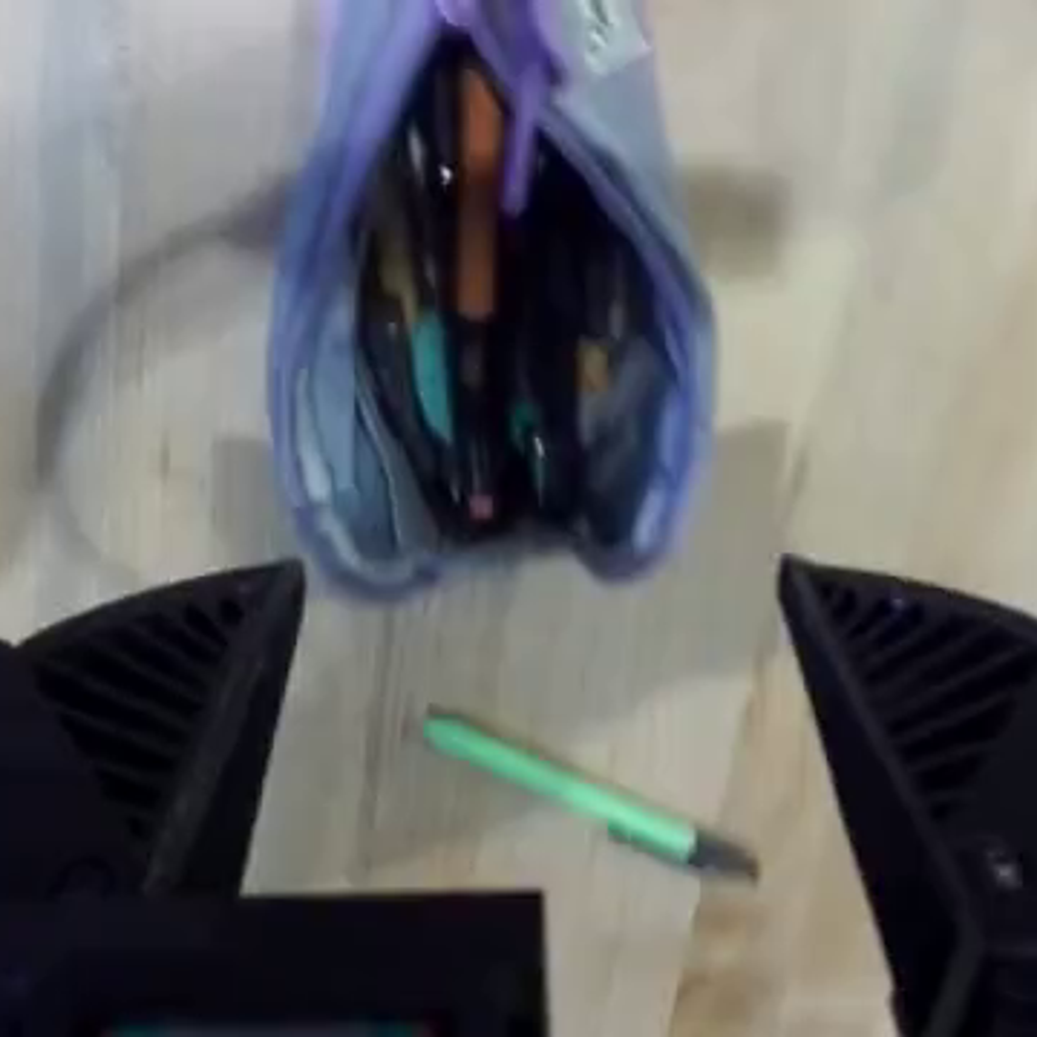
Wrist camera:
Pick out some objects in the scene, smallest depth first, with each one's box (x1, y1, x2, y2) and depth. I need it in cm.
1. purple pencil case: [268, 0, 714, 599], 24.1 cm
2. green pen: [423, 709, 758, 881], 40.3 cm

